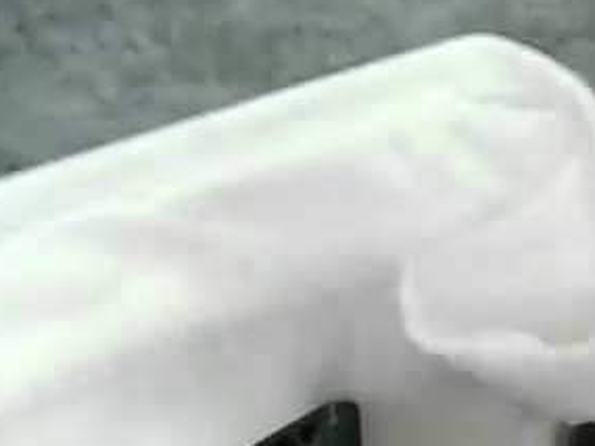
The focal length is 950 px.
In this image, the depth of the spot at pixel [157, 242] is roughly 4.3 inches.
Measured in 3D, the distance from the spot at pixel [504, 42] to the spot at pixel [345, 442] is 2.0 inches.
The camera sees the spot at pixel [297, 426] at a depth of 4.6 inches.
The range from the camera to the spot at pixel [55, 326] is 4.5 inches.
